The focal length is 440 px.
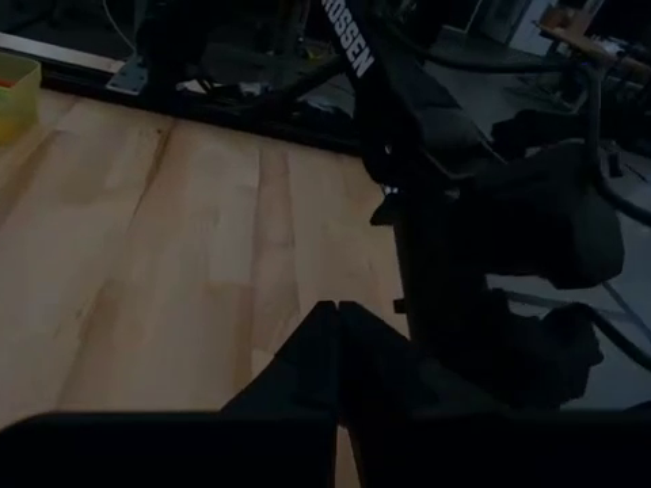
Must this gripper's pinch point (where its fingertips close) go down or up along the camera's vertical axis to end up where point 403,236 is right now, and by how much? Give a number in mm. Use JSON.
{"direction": "up", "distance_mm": 25}

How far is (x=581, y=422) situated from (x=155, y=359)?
357mm

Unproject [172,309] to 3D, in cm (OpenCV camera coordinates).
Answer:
(-13.9, 6.0, 39.1)

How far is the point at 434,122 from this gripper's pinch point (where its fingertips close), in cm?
21.8

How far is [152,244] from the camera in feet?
1.47

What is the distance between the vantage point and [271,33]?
10.786 feet

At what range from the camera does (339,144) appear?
29.46 inches

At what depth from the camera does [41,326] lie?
33.8 centimetres

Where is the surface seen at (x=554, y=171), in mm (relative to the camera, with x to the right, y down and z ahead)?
(121, -38, 240)

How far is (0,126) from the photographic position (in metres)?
0.49

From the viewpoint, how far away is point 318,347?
0.255 ft

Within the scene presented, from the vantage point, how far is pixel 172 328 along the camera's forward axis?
14.78 inches

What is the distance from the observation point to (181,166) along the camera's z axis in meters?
0.58

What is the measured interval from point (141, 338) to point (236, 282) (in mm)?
113

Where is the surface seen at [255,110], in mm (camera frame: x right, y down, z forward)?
(-114, -217, 711)

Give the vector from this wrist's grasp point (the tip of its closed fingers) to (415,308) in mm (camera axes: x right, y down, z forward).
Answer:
(55, 23, 184)

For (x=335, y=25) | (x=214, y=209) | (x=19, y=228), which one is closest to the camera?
(x=335, y=25)

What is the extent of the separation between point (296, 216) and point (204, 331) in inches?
8.94

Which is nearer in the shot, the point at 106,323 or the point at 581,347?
the point at 581,347

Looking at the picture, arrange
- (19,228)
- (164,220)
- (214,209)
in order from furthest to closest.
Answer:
(214,209)
(164,220)
(19,228)

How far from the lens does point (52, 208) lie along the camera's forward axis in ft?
1.46

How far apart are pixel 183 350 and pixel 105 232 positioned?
0.551 ft

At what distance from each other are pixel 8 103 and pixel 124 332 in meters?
0.34

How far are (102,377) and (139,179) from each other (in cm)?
28.1

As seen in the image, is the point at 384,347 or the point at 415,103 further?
the point at 415,103

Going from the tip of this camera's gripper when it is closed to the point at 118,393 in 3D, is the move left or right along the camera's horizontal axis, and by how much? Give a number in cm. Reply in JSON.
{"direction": "left", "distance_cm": 15.8}

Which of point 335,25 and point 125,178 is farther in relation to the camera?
point 125,178
